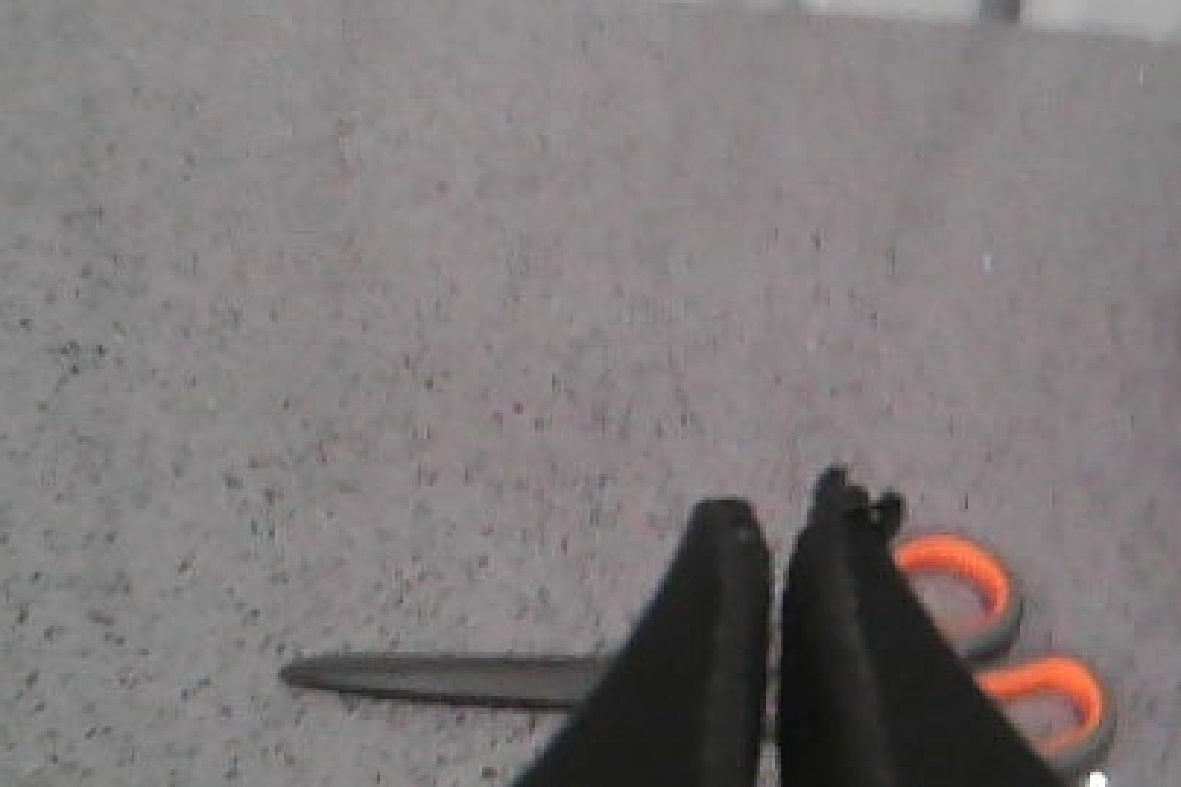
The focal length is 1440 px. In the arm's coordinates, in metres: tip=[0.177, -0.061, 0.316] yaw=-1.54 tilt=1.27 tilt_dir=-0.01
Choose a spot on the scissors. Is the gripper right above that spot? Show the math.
Scissors: at (936, 560)
Where the gripper would land: below the picture
Error right in the picture ≈ 0.082 m
Error up in the picture ≈ 0.182 m
Picture right, in the arm's axes = (cos(yaw), sin(yaw)) = (cos(-1.54), sin(-1.54)) = (0.031, -1.000)
Picture up, in the arm's axes = (-sin(yaw), cos(yaw)) = (1.000, 0.031)
Move = error right × picture right + error up × picture up = 0.082 × (0.031, -1.000) + 0.182 × (1.000, 0.031) = (0.185, -0.076) m
Goal = tip + move = (0.177, -0.061) + (0.185, -0.076) = (0.362, -0.137) m
Distance to move = √(0.185² + (-0.076)²) = 0.200 m
Lined up (within 0.02 m)? 0.200 ≥ 0.02, so no
